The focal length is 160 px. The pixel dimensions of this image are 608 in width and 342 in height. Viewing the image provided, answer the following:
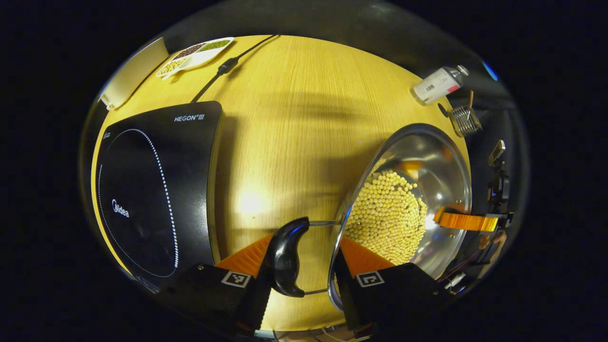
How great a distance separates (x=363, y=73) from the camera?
0.707ft

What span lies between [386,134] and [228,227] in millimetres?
252

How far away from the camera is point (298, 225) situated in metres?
0.104

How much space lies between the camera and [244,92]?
166 mm

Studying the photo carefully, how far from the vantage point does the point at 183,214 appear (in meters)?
0.091

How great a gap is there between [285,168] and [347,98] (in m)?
0.152

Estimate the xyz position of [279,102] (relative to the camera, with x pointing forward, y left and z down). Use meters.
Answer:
(0.173, 0.032, -0.104)

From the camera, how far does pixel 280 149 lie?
164 mm

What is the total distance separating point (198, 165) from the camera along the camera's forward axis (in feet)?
0.325

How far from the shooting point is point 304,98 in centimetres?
18.1

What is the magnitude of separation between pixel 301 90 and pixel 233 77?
108mm

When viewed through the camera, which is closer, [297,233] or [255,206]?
[297,233]

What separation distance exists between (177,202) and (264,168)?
9.7 cm

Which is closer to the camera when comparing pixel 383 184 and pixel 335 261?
pixel 335 261

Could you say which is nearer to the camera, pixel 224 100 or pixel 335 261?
pixel 335 261

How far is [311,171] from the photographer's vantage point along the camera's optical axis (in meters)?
0.168

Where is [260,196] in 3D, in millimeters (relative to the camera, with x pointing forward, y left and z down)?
(153, 46, 28)

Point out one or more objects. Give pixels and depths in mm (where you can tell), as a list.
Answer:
- small wire basket (465, 121)
- black cable (228, 67)
- black induction cooktop (152, 190)
- steel pot (418, 157): 157 mm
- wooden table (294, 133): 170 mm
- white appliance (130, 75)
